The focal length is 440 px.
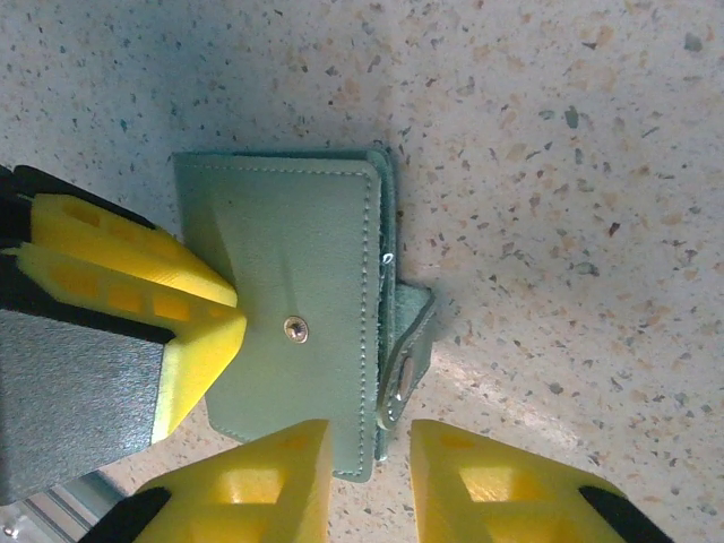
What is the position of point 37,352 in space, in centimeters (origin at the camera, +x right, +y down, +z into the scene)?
(-6.5, 1.5, 8.8)

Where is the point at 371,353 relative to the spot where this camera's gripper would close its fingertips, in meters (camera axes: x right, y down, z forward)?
(0.001, -0.011, 0.040)

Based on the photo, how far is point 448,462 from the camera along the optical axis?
7.1cm

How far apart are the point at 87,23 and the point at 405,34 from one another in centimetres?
12.4

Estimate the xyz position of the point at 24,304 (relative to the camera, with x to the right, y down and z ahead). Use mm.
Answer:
(-66, 6, 85)

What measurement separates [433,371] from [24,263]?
112 mm

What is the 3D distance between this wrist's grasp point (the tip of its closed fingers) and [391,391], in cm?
4.4

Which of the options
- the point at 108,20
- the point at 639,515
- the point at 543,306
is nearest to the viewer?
the point at 639,515

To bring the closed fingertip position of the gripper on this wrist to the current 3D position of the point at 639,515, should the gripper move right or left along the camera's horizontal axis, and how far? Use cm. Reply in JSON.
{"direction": "right", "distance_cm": 3.4}

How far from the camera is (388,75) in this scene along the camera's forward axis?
0.402 ft

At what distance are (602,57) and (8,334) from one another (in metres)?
0.139

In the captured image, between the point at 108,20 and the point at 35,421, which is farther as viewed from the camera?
the point at 108,20

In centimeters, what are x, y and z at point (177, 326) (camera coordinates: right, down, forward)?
(-4.6, 1.2, 10.9)

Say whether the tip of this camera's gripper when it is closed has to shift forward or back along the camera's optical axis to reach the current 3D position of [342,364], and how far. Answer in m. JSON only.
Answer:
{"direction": "forward", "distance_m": 0.045}

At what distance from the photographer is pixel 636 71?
0.328 ft

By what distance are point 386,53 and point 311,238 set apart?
55 mm

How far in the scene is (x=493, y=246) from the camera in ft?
0.407

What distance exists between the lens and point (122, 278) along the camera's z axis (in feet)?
0.366

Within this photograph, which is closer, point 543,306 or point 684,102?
point 684,102

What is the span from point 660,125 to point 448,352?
3.20 inches

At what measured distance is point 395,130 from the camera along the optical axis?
0.414 feet

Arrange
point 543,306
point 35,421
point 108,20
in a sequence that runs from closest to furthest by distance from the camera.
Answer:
point 35,421 → point 543,306 → point 108,20

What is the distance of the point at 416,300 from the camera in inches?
5.35

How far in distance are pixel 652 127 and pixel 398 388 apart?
95 mm

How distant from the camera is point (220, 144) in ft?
0.499

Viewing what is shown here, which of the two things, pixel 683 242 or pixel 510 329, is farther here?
pixel 510 329

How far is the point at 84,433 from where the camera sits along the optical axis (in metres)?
0.103
